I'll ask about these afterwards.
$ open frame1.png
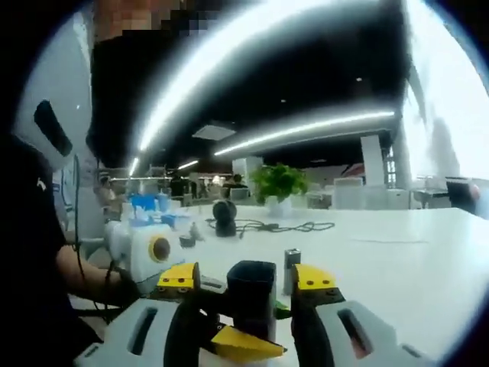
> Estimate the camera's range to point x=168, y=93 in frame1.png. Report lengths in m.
Approx. 2.19 m
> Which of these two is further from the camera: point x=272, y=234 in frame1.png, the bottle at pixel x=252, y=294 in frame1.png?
Point x=272, y=234 in frame1.png
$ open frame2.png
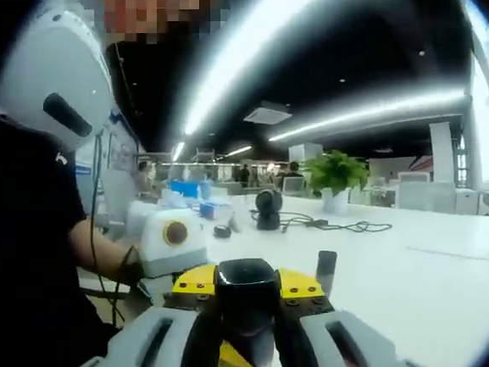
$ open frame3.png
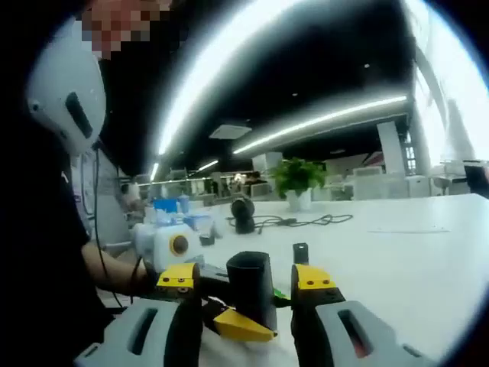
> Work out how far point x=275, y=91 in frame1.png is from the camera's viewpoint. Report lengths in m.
Approx. 2.49 m
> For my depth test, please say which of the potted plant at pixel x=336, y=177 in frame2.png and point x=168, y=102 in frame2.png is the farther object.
Point x=168, y=102 in frame2.png
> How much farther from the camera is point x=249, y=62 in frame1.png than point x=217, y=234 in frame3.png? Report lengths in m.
1.20 m
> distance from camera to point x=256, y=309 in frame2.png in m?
Approx. 0.08 m
